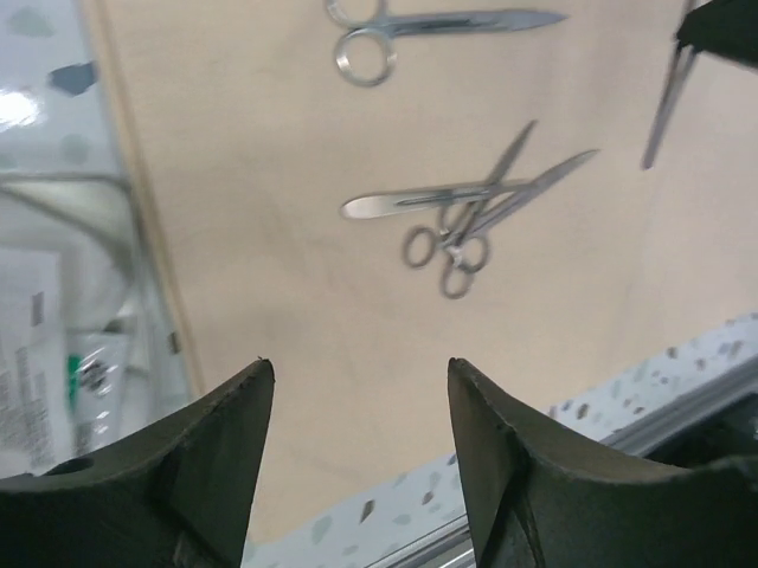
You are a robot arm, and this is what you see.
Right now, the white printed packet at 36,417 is 153 mm from the gripper tips.
